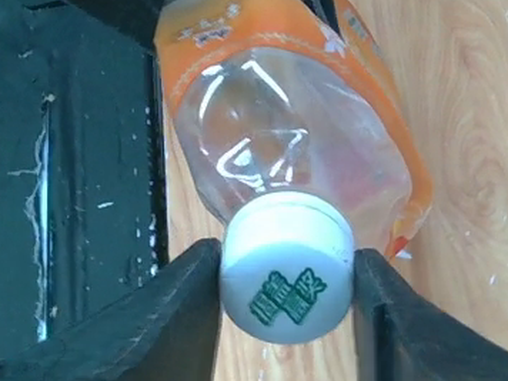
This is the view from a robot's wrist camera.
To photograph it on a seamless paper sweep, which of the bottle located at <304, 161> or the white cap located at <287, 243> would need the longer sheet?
the bottle
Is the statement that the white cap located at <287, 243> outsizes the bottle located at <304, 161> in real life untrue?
yes
